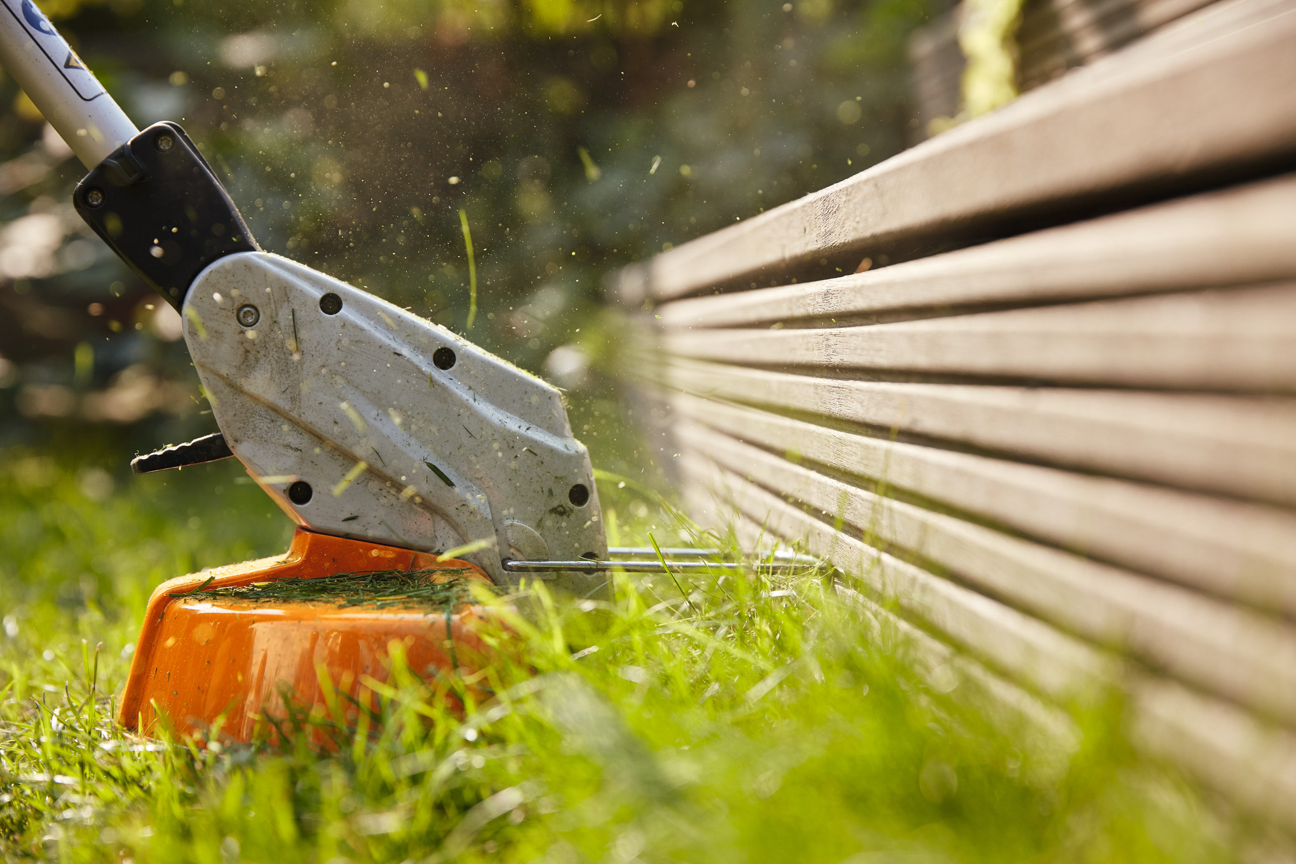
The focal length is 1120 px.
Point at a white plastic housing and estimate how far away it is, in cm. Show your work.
Position in the image: (385, 420)
Edges: (187, 307), (603, 544)
Span in pixels = sqrt((603 - 187)^2 + (544 - 307)^2) = 479 px
True span: about 20.0 cm
Distance = focal length * true span / span in pixels = 1120 * 20.0 / 479 = 46.8 cm
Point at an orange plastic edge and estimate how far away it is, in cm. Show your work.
Position in the image: (279, 639)
Edges: (128, 678), (489, 582)
Span in pixels = sqrt((489 - 128)^2 + (678 - 582)^2) = 374 px
True span: about 13.6 cm
Distance = focal length * true span / span in pixels = 1120 * 13.6 / 374 = 40.7 cm
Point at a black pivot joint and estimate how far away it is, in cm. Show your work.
Position in the image: (162, 210)
Edges: (112, 154), (210, 262)
Span in pixels = sqrt((210 - 112)^2 + (262 - 154)^2) = 146 px
True span: about 6.0 cm
Distance = focal length * true span / span in pixels = 1120 * 6.0 / 146 = 46.0 cm
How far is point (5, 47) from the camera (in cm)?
47.6
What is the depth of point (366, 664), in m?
0.40
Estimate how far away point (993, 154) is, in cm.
33.0
